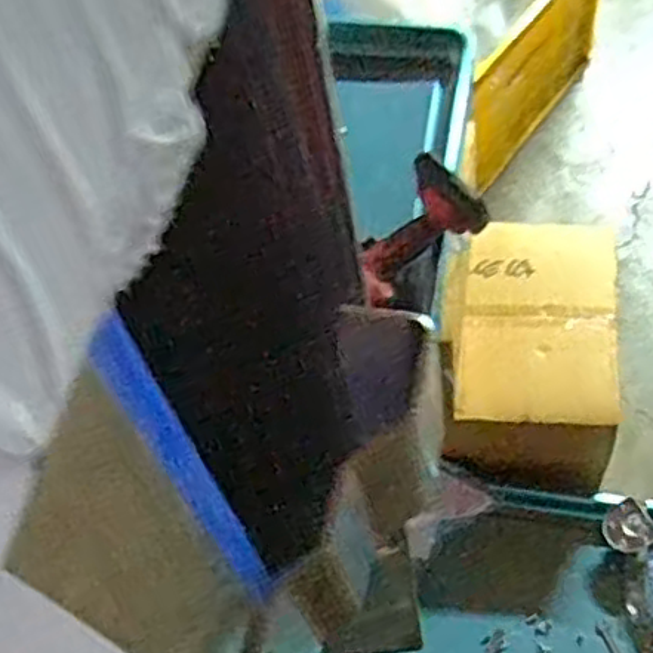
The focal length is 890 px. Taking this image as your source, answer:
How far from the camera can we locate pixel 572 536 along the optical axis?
134.2 cm

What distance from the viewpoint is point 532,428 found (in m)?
1.36

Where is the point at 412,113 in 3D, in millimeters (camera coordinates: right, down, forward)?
(123, -295, 1270)

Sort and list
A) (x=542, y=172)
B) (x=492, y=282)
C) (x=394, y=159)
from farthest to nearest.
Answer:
(x=542, y=172) > (x=492, y=282) > (x=394, y=159)

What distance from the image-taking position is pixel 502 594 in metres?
1.33

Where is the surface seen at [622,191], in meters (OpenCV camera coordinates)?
(0.625, -0.285, 1.847)

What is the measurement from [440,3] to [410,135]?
611 millimetres

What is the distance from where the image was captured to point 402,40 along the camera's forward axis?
1.31 metres

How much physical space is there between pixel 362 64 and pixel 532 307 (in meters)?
0.45

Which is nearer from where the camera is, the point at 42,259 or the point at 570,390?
the point at 42,259

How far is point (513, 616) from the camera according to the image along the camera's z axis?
1.32 m

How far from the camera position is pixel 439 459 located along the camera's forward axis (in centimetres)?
138.6

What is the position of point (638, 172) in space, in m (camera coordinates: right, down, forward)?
(0.669, -0.330, 1.872)

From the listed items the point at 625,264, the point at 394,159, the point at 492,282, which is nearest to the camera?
the point at 394,159

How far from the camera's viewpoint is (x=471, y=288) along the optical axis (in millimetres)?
1488

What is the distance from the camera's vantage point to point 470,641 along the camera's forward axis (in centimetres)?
130.7

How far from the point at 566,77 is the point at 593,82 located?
102 mm

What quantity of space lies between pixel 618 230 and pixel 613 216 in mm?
46

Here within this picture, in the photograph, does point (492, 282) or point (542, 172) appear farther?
point (542, 172)

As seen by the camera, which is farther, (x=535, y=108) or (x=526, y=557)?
(x=535, y=108)

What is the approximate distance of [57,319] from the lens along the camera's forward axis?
84mm

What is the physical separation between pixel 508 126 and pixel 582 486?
2.802 feet

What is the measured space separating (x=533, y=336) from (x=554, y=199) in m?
0.60
